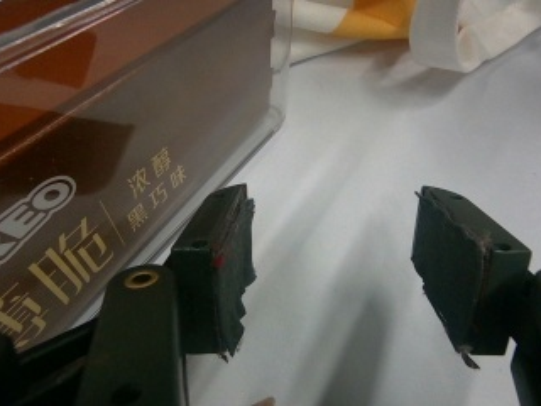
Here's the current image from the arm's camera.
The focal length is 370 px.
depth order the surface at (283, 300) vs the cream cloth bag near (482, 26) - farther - the cream cloth bag near (482, 26)
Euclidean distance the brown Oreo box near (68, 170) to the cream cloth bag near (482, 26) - 22.1 cm
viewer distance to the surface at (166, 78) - 9.7 cm
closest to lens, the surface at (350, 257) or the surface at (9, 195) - the surface at (9, 195)
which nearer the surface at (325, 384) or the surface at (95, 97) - the surface at (95, 97)
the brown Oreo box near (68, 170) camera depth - 8.2 cm
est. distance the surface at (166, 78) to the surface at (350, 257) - 8.1 cm
